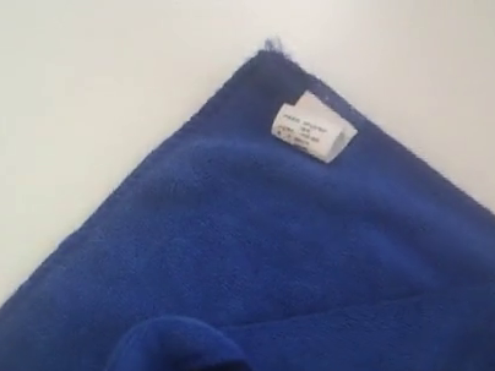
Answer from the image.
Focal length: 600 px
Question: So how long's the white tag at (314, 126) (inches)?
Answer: 1.2 in

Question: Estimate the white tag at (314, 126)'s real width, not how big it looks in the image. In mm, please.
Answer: 20 mm

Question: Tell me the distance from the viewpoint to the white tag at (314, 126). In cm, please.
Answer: 23.1 cm

